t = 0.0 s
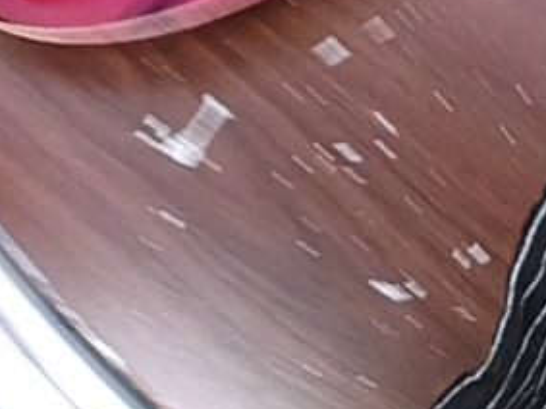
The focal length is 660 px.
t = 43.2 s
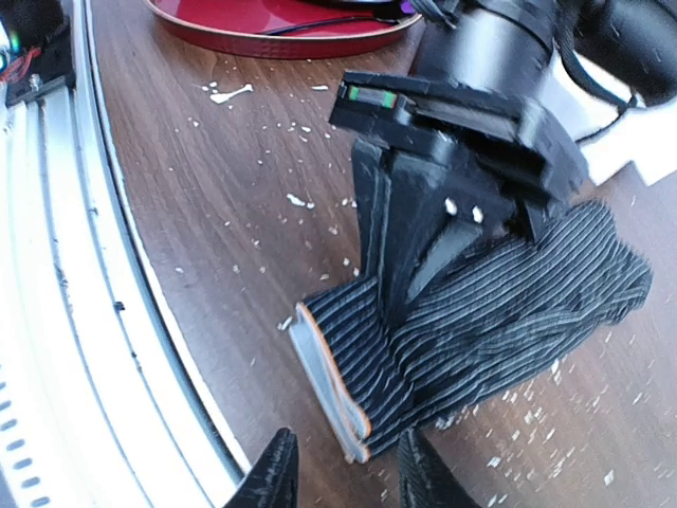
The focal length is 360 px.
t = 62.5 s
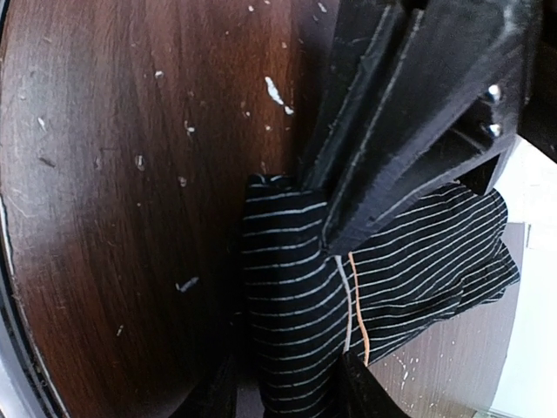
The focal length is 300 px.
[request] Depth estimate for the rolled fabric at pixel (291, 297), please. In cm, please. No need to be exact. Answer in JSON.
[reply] {"result_cm": 8}
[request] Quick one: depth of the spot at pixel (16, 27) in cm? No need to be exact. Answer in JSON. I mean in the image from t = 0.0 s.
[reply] {"result_cm": 28}
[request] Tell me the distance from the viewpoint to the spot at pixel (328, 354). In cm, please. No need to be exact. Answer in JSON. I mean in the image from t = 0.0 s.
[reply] {"result_cm": 25}
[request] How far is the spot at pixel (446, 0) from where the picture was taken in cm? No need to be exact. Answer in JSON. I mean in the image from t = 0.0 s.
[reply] {"result_cm": 27}
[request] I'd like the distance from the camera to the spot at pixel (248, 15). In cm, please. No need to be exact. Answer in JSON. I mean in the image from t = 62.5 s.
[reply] {"result_cm": 10}
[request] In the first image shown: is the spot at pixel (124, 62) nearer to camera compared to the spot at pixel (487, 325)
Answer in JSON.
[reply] {"result": false}
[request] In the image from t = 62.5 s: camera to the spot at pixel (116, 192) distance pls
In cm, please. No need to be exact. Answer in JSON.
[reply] {"result_cm": 7}
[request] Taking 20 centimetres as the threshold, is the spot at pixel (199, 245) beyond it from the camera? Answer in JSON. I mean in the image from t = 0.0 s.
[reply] {"result": true}
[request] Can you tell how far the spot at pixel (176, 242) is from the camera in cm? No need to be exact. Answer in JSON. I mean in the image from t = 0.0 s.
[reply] {"result_cm": 27}
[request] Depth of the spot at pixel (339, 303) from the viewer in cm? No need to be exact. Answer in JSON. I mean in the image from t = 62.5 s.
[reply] {"result_cm": 9}
